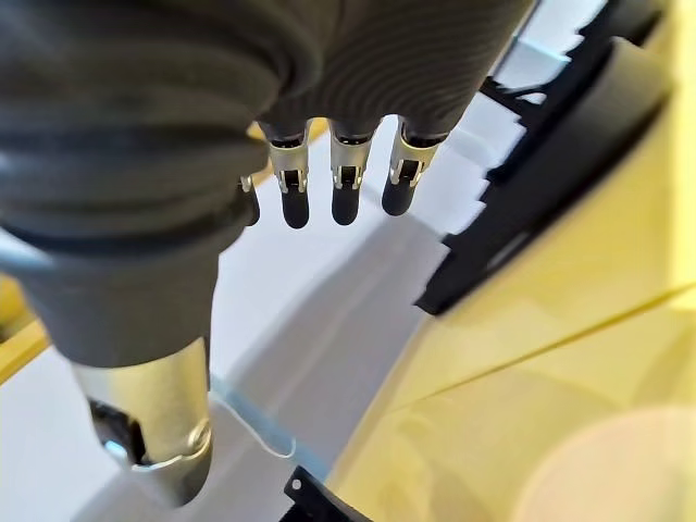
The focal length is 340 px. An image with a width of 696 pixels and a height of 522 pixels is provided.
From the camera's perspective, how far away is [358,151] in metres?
0.140

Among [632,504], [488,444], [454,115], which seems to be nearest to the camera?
[454,115]

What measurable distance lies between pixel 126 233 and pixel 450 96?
7.8 cm

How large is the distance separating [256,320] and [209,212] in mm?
648

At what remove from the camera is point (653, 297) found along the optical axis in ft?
0.611

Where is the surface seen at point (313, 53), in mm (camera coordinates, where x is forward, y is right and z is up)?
(58, -3, 38)

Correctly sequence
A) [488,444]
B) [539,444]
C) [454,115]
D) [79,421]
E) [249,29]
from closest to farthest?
[249,29] → [454,115] → [539,444] → [488,444] → [79,421]

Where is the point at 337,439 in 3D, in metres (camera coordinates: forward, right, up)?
(0.624, 0.011, -0.294)

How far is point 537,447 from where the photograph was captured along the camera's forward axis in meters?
0.203

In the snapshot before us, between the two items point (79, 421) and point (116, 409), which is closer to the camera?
point (116, 409)

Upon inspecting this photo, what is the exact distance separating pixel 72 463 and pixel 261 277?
43.8cm

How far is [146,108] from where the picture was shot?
0.047 metres

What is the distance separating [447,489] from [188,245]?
0.918 ft

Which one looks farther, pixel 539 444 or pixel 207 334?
pixel 539 444

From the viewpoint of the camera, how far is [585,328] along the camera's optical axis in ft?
0.713

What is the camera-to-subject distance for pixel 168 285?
6.3 centimetres

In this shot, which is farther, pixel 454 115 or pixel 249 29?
pixel 454 115

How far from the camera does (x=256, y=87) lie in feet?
0.183

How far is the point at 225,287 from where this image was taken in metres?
0.708

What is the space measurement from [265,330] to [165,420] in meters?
0.623

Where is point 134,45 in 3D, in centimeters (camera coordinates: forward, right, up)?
(4.2, -2.4, 2.8)

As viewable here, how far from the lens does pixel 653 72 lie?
0.263 metres
